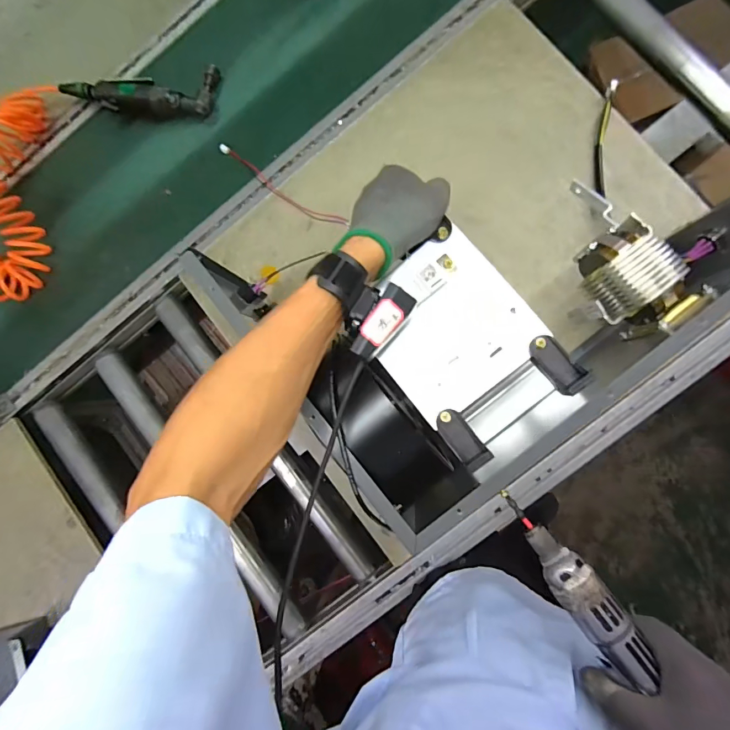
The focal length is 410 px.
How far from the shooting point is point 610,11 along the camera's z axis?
677 millimetres

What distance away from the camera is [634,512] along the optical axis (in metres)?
1.291

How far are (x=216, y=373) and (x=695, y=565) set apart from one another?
1.619 meters

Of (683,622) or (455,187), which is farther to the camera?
(683,622)

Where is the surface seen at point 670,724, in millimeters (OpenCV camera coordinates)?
(227, 267, 305)

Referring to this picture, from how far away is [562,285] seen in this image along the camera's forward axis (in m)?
0.623

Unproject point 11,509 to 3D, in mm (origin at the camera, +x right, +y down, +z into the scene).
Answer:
(-617, 253, 716)

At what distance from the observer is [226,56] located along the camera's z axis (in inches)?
28.03

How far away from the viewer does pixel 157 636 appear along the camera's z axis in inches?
6.97

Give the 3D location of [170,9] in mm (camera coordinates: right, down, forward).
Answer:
(-347, -634, 731)

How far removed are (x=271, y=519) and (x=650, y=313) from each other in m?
1.081

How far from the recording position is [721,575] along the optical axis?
126.2 cm

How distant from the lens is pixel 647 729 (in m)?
0.310

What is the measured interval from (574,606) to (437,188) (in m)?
0.393

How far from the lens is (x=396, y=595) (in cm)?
63.7

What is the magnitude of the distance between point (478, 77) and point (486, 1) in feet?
0.425

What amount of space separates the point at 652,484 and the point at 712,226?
3.580ft

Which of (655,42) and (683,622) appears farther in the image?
(683,622)

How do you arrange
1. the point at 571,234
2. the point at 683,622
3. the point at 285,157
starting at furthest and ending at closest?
1. the point at 683,622
2. the point at 285,157
3. the point at 571,234

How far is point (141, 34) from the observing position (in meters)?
0.732

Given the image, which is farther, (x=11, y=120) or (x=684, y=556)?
(x=684, y=556)

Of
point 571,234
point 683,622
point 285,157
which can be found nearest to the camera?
point 571,234

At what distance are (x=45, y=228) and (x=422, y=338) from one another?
0.740 meters
